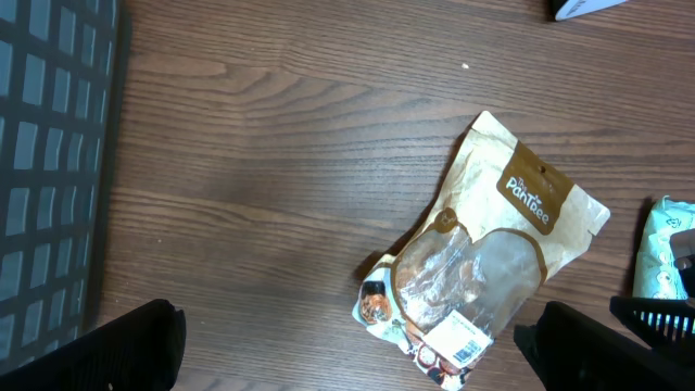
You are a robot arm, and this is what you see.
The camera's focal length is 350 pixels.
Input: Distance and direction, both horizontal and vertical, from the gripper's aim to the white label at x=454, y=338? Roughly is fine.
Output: 9 centimeters right / 17 centimeters down.
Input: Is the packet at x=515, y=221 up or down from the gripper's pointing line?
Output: Down.
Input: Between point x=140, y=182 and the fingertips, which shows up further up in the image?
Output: Point x=140, y=182.
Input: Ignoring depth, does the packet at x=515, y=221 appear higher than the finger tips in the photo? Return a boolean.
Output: True.
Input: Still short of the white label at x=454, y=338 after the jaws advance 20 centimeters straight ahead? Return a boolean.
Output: False
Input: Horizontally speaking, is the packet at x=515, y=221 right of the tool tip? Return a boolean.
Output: True
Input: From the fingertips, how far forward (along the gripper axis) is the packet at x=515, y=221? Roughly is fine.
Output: About 20 centimeters.
